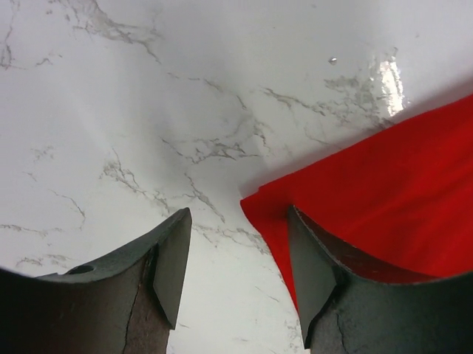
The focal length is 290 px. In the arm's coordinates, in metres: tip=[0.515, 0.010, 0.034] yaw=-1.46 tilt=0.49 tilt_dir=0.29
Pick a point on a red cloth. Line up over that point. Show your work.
Red cloth: at (393, 195)
Spot straight below the gripper: (240, 199)
Error right in the picture ≈ 0.081 m
Error up in the picture ≈ 0.008 m
Picture right, in the arm's axes = (cos(yaw), sin(yaw)) = (cos(-1.46), sin(-1.46)) = (0.111, -0.994)
Picture up, in the arm's axes = (-sin(yaw), cos(yaw)) = (0.994, 0.111)
Move = error right × picture right + error up × picture up = 0.081 × (0.111, -0.994) + 0.008 × (0.994, 0.111) = (0.017, -0.080) m
Target = tip + move = (0.515, 0.010) + (0.017, -0.080) = (0.532, -0.070) m
Length of the move = √(0.017² + (-0.080)²) = 0.082 m
Lined up before moving (within 0.02 m)? 0.082 ≥ 0.02, so no
